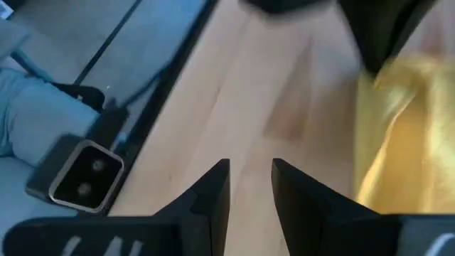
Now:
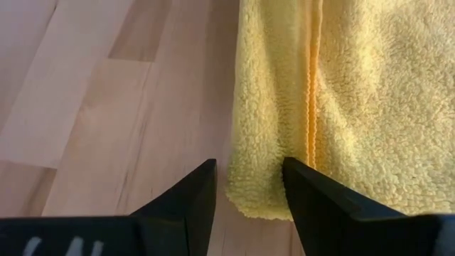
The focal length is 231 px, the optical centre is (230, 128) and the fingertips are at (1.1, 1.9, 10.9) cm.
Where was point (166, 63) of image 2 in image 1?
[306, 145]
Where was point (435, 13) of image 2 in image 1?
out of view
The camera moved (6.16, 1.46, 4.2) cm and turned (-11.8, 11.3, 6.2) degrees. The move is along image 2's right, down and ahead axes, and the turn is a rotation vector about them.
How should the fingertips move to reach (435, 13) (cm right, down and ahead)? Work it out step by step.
In image 1: out of view, so can't triangulate
Estimated depth ≈ 12.2 cm
Right of the camera = (x − centre x) × depth ÷ focal length = (435 − 230) × 12.2 ÷ 231 = 10.8 cm
Down from the camera = (y − centre y) × depth ÷ focal length = (13 − 128) × 12.2 ÷ 231 = -6.1 cm
Offset = (right, down, depth) − fingertips = (10.8, -6.1, 12.2) − (1.1, 1.9, 10.9) = (9.7, -8.0, 1.3) cm
Is that point where the fingertips would close? no
